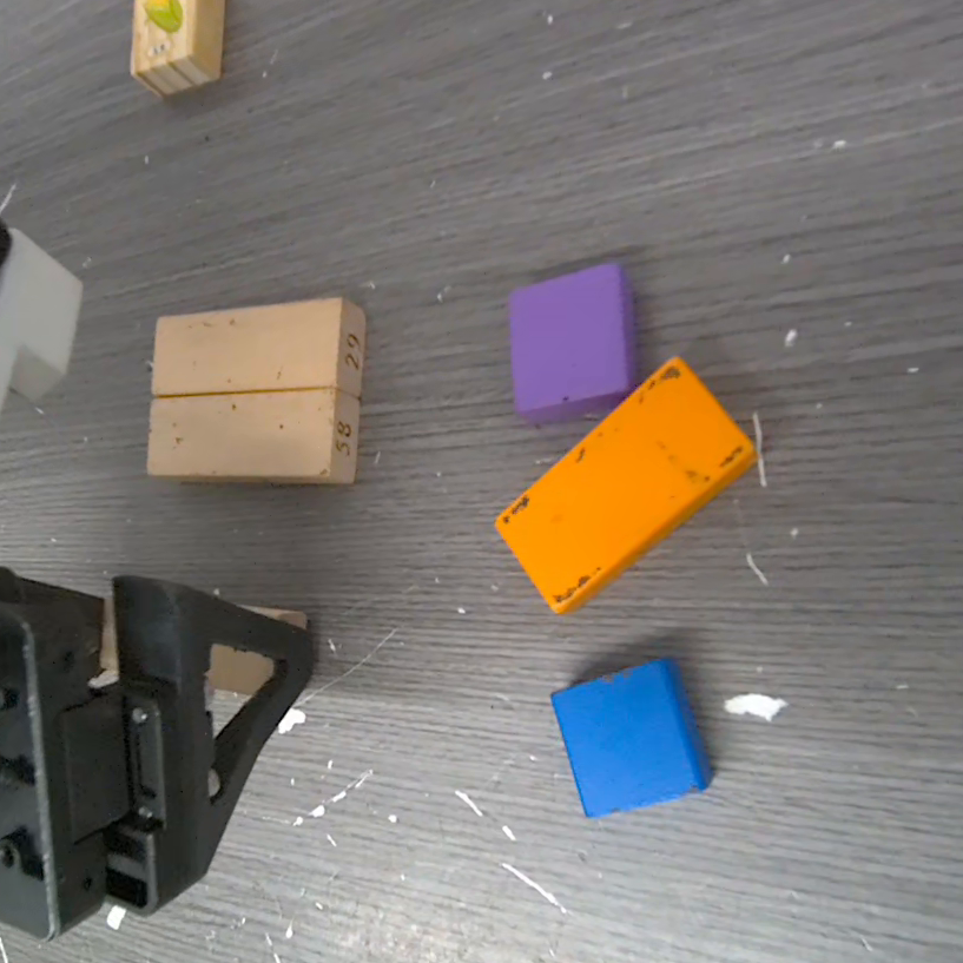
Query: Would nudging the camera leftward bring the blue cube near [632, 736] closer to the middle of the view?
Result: no
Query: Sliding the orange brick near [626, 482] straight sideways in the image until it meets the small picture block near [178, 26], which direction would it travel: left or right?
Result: left
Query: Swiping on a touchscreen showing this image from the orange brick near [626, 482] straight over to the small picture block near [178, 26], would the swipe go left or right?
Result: left
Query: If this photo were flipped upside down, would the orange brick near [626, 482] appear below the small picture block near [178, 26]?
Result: no
